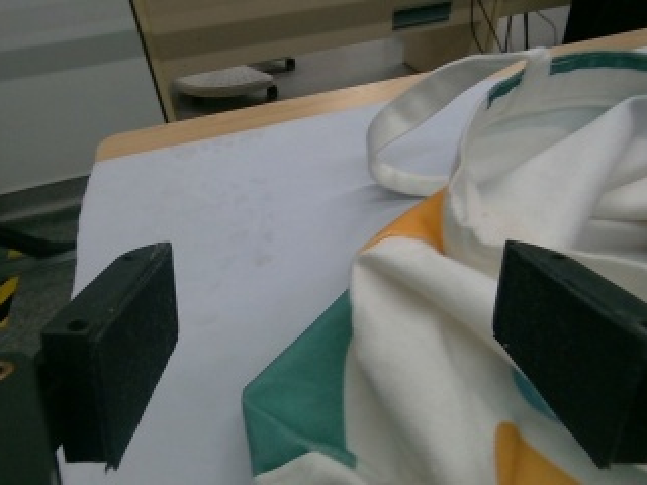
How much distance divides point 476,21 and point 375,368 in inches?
65.44

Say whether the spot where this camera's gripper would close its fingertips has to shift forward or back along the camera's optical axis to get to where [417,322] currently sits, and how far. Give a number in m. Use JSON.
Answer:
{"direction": "forward", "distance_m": 0.058}

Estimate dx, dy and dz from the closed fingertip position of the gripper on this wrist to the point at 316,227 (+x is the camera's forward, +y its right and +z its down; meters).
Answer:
(0.189, -0.006, -0.018)

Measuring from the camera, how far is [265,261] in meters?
0.279

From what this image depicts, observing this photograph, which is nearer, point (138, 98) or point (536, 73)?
point (536, 73)

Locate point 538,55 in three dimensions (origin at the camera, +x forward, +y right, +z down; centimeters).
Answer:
(24.1, 11.4, -9.9)

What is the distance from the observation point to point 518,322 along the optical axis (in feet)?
0.310

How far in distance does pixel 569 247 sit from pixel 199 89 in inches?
70.89

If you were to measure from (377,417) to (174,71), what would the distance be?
1.364m

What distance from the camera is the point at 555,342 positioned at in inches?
3.33

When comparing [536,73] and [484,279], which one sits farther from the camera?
[536,73]

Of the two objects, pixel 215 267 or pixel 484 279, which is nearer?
pixel 484 279

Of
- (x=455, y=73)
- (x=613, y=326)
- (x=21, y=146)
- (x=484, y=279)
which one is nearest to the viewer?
(x=613, y=326)

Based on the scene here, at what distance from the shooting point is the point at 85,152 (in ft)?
4.361

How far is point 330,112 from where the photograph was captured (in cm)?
47.7

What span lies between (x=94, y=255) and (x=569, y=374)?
28.8 cm

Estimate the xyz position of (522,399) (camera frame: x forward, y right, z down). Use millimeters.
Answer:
(152, 66, 53)

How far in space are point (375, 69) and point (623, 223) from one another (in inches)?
76.67

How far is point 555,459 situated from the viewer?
0.139m

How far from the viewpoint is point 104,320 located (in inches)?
2.60

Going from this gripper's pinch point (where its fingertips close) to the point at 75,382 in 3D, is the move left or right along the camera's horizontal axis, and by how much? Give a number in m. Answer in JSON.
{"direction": "left", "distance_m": 0.038}

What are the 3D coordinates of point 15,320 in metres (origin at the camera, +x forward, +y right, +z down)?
(1.029, -0.767, 0.194)

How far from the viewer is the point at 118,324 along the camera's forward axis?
0.228 feet

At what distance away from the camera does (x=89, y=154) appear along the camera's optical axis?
4.388ft

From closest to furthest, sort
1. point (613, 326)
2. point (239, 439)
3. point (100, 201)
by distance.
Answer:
point (613, 326) → point (239, 439) → point (100, 201)

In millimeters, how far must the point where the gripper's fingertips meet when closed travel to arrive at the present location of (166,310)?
42

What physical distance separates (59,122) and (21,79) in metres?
0.145
